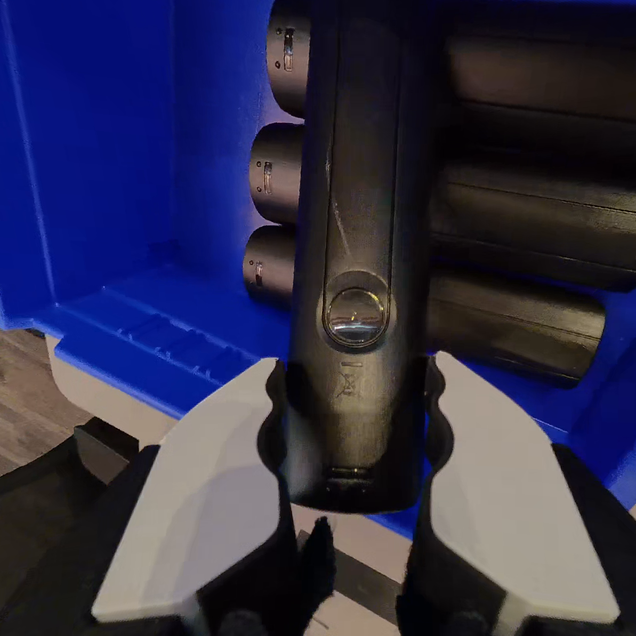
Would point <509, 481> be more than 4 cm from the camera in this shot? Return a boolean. True
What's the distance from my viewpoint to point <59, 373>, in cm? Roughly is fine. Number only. 41
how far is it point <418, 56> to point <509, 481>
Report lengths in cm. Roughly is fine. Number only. 13
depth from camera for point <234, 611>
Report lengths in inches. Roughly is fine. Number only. 2
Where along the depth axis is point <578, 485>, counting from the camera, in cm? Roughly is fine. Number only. 7
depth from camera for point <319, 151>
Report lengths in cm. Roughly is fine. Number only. 15
